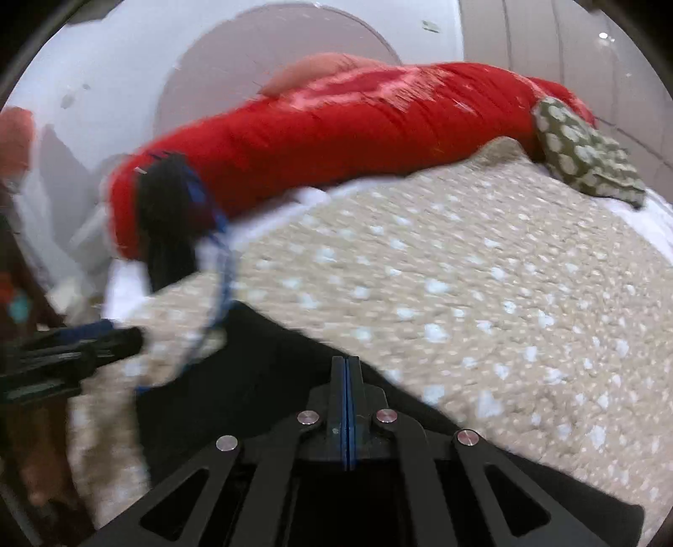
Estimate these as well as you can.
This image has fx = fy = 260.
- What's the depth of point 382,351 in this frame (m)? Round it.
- 0.16 m
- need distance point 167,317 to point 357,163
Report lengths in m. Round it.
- 0.29 m
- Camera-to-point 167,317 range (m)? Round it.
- 0.20 m
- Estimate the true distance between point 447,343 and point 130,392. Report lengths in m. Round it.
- 0.24 m
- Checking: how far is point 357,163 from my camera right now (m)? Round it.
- 0.31 m
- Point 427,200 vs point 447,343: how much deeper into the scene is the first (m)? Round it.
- 0.13 m
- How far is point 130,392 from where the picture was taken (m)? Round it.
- 0.14 m
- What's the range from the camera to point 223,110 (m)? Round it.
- 0.84 m
